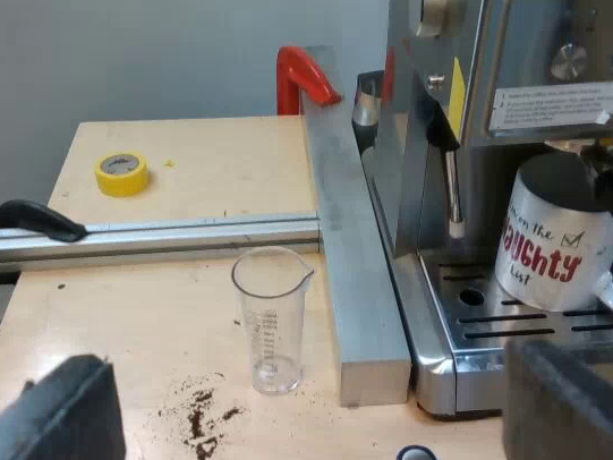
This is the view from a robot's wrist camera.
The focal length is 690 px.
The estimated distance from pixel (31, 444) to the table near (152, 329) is 20.6 inches.
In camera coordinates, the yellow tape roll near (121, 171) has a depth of 29.4 inches.
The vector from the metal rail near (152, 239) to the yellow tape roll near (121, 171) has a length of 5.2 inches.
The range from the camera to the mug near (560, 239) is 19.0 inches.
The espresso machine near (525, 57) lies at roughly 14.0 inches from the camera.
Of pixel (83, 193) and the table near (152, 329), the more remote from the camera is pixel (83, 193).
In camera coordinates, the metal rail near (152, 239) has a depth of 25.6 inches.
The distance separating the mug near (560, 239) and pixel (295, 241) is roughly 10.0 inches.
